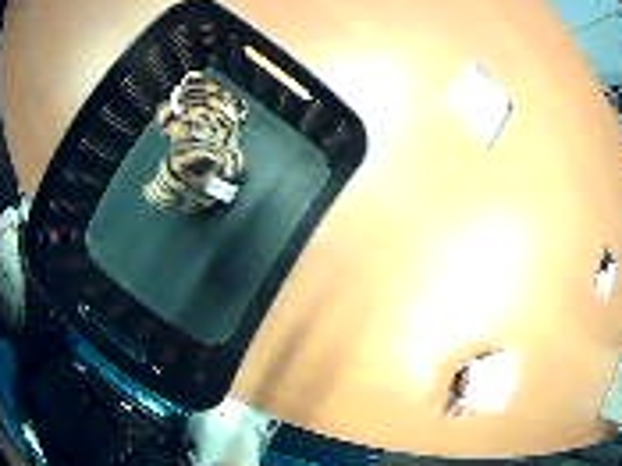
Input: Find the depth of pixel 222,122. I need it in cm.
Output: 34.2
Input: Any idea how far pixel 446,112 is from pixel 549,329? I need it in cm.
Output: 62.8
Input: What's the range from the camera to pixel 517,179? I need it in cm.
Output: 45.6
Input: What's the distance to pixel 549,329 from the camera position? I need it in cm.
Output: 48.0
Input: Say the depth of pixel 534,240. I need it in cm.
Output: 46.6
